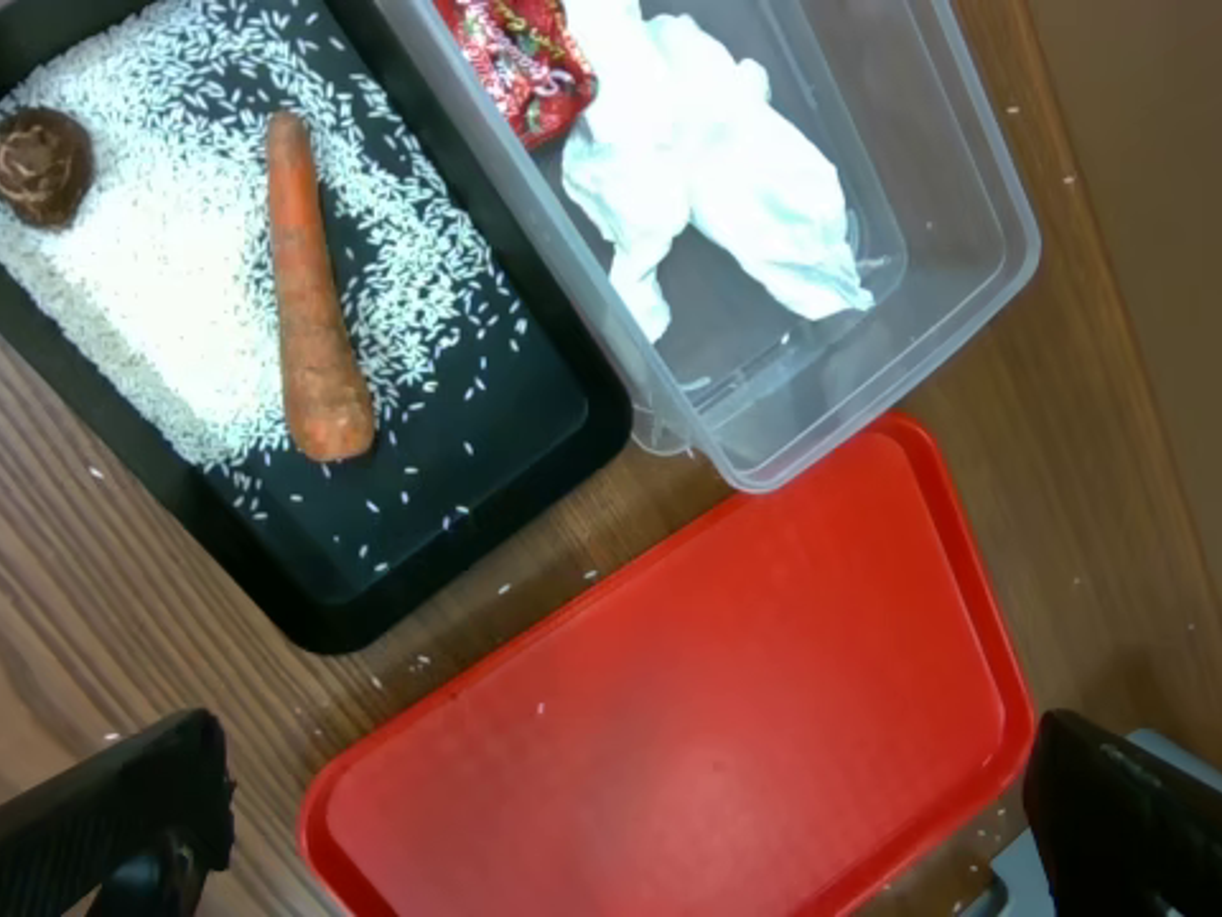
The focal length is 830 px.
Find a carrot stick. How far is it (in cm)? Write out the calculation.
Pixel: (322, 383)
Edges: (267, 149), (340, 459)
Apparent size = √((340 − 267)² + (459 − 149)²) = 318 px
Physical size ≈ 13.1 cm
Distance from the camera = focal length × physical size ÷ apparent size = 830 × 13.1 ÷ 318 = 34.2 cm
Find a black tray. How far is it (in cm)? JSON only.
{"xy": [548, 419], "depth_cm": 41.4}
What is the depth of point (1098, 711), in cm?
60.0
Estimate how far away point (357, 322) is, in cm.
37.4
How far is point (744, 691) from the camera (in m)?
0.488
